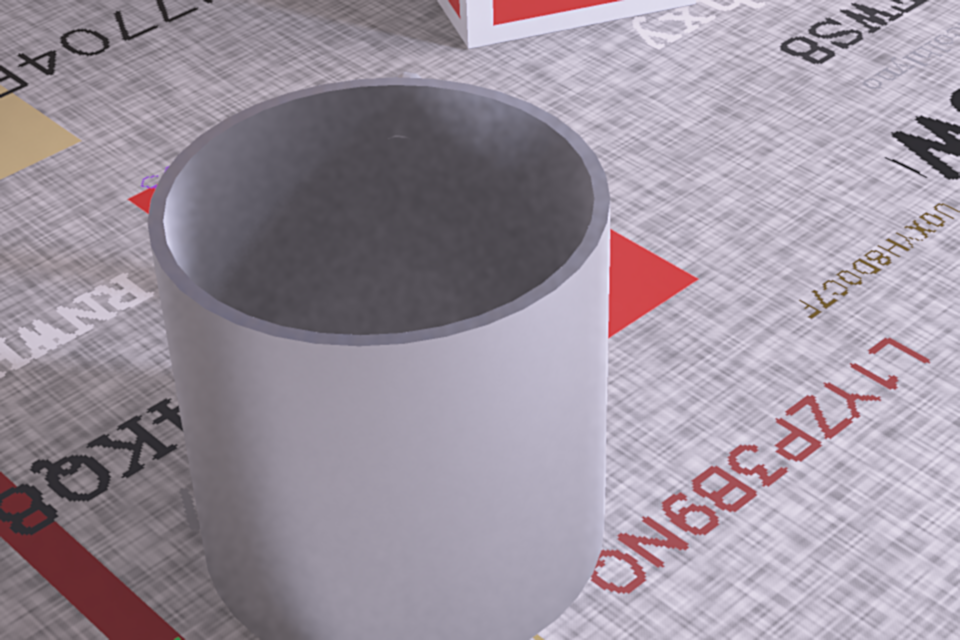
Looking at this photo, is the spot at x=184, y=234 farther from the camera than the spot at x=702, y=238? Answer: no
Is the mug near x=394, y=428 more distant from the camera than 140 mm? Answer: yes
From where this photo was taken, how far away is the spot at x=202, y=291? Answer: 331 mm
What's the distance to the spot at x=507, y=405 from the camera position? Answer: 335 mm
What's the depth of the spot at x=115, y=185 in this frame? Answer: 509 mm
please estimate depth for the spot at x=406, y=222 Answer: 405 mm
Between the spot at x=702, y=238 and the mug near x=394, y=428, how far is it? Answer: 174 mm
